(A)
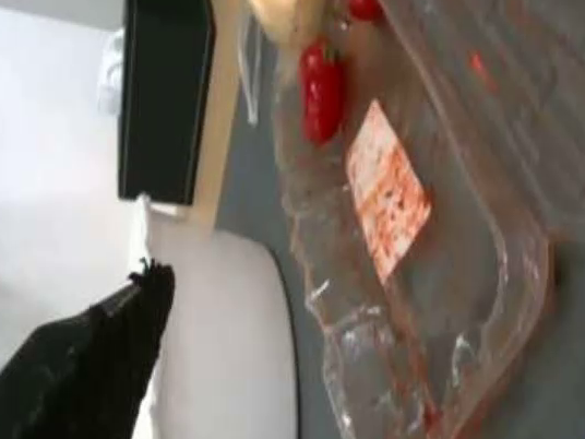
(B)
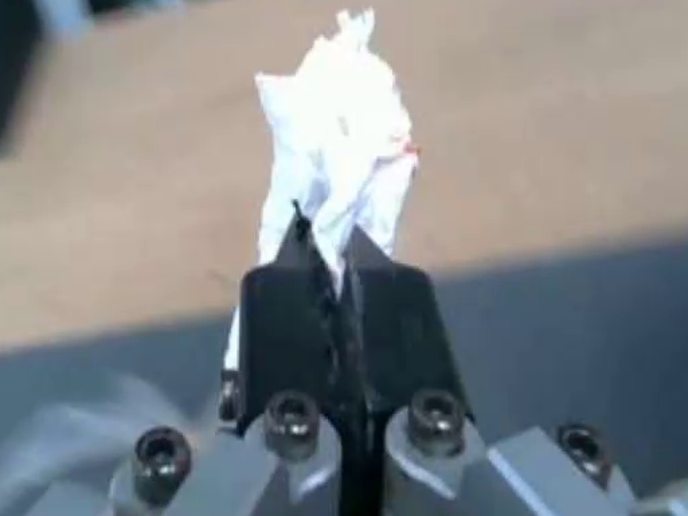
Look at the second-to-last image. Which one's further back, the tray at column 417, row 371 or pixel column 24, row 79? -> I'd go with pixel column 24, row 79.
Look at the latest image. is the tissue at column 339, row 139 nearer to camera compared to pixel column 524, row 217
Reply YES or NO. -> YES
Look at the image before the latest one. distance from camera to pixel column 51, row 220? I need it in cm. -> Estimated at 84.9 cm.
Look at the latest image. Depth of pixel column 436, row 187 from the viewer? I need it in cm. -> Close to 33.4 cm.
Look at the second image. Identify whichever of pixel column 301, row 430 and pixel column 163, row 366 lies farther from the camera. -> That's pixel column 163, row 366.
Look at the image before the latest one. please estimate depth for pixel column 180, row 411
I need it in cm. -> 27.5 cm or so.
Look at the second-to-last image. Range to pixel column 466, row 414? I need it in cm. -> Close to 17.0 cm.
